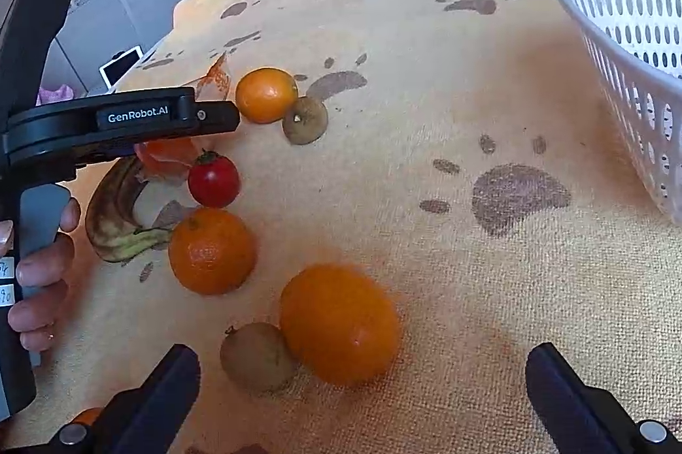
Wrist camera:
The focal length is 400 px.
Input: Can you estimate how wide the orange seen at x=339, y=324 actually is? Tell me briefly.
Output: roughly 0.044 m
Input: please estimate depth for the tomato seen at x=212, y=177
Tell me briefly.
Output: Close to 0.209 m.
